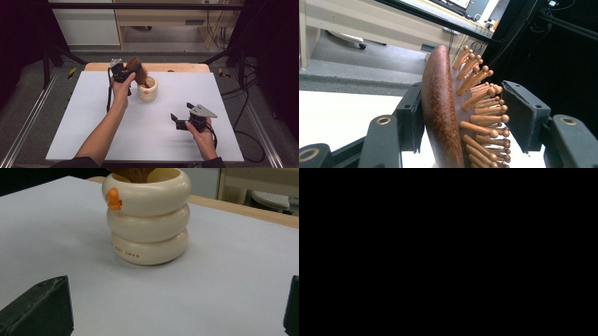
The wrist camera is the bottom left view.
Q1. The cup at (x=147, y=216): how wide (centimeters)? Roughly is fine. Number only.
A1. 10

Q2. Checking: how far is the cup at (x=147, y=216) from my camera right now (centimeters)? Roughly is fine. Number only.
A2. 24

